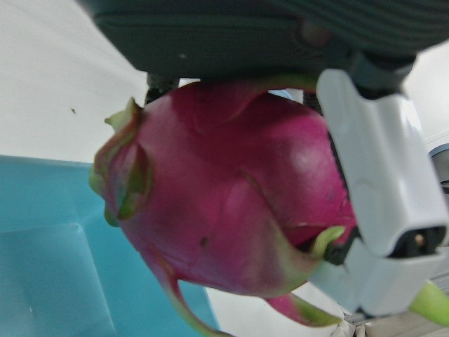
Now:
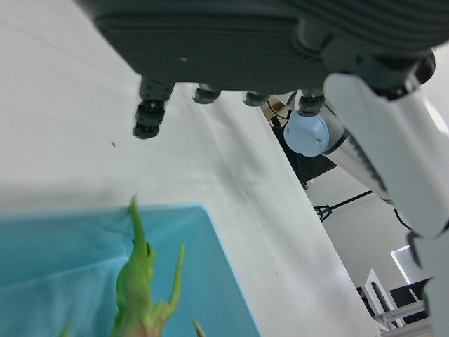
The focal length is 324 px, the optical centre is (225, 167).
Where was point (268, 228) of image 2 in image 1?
hidden
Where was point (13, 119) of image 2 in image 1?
out of view
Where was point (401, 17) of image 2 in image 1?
on the gripper
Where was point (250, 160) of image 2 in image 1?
hidden
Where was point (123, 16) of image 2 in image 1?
on the gripper
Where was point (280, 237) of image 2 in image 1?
hidden
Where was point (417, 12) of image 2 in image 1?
on the gripper
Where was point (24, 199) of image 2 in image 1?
out of view
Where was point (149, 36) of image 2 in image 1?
on the gripper
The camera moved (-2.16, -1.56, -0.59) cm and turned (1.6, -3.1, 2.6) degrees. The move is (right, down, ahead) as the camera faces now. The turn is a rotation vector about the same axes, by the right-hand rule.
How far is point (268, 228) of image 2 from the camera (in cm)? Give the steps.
Match in image 1: hidden, so can't triangulate
Estimated depth ≈ 67.7 cm
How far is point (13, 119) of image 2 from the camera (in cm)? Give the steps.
Match in image 1: out of view, so can't triangulate
Estimated depth ≈ 30.2 cm
